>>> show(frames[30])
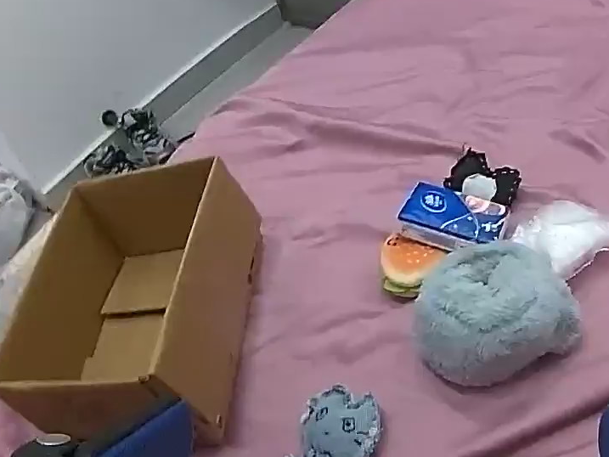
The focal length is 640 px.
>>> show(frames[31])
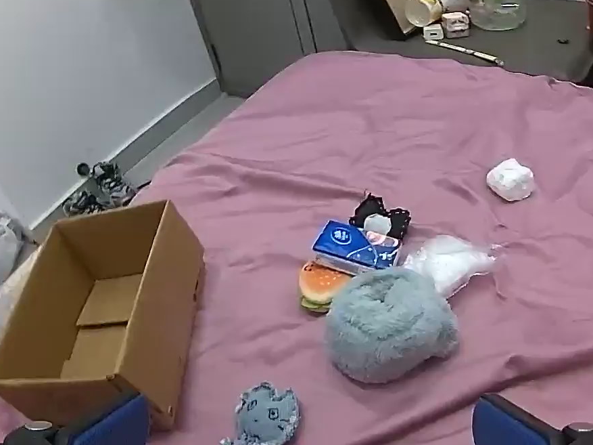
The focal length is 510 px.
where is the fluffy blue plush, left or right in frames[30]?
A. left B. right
B
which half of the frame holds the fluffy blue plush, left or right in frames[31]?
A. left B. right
B
